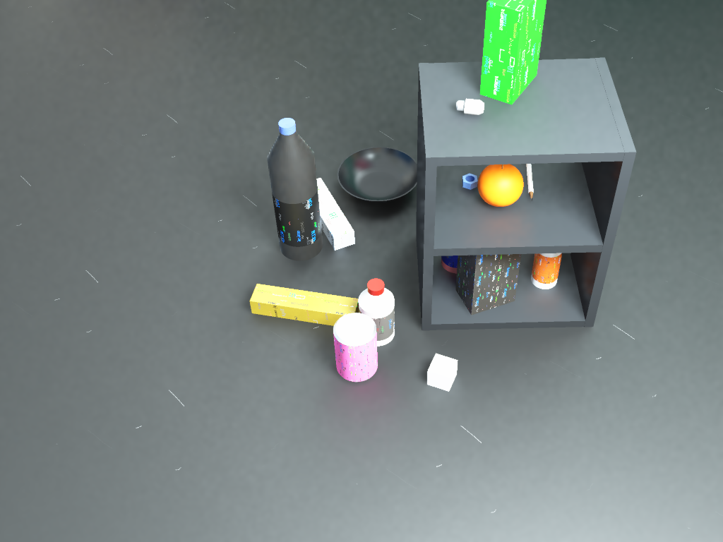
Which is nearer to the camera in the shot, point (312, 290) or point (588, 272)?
point (588, 272)

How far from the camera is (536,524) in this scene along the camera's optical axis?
1.371 m

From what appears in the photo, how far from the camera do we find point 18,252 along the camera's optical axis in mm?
1821

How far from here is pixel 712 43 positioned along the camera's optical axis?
88.64 inches

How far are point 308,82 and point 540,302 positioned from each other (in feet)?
2.903

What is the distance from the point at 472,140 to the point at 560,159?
0.450ft

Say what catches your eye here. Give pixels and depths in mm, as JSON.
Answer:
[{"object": "nut", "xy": [468, 179], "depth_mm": 1595}, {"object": "bowl", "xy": [378, 174], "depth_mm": 1942}]

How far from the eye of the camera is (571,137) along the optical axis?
1.362 m

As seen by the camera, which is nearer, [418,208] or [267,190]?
[418,208]

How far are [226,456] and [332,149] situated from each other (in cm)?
81.5

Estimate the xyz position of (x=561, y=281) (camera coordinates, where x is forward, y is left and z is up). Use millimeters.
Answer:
(1692, -383, -20)

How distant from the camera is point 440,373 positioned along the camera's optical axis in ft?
5.000

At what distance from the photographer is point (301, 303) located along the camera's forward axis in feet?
5.414

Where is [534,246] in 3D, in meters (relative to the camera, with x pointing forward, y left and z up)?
(1.481, -0.289, 0.041)

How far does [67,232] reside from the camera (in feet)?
6.091

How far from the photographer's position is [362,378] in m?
1.558

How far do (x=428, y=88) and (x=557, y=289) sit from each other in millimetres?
478

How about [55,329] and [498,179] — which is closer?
[498,179]
